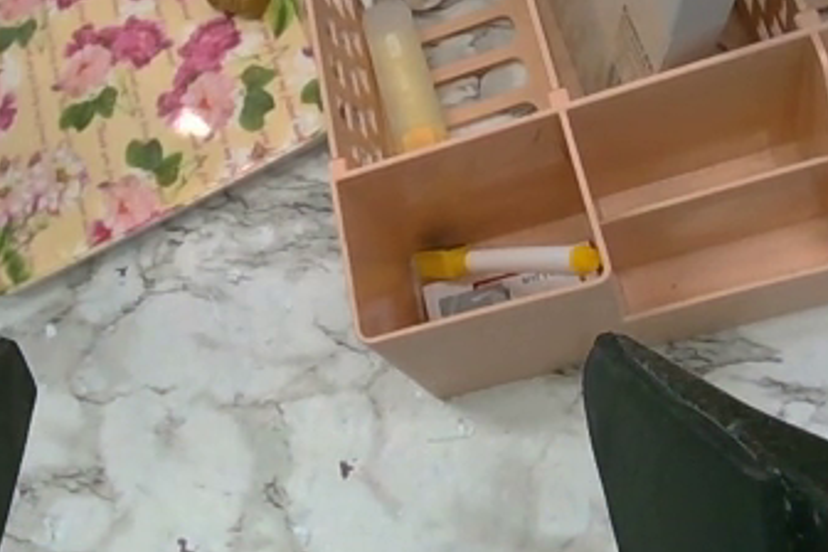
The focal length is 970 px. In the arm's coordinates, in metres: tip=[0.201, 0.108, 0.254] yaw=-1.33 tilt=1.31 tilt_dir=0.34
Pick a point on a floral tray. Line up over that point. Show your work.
Floral tray: at (104, 102)
Spot straight below the gripper: (561, 537)
Error right in the image: about -0.213 m
Error up in the image: about 0.228 m
Image right, in the arm's axes = (cos(yaw), sin(yaw)) = (cos(-1.33), sin(-1.33)) = (0.238, -0.971)
Image up, in the arm's axes = (-sin(yaw), cos(yaw)) = (0.971, 0.238)
Move = error right * image right + error up * image up = -0.213 * (0.238, -0.971) + 0.228 * (0.971, 0.238) = (0.171, 0.261) m
New position = tip + move = (0.201, 0.108) + (0.171, 0.261) = (0.372, 0.369) m
Distance to move = sqrt(0.171^2 + 0.261^2) = 0.312 m
Lined up to begin with (within 0.02 m)? 0.312 >= 0.02, so no
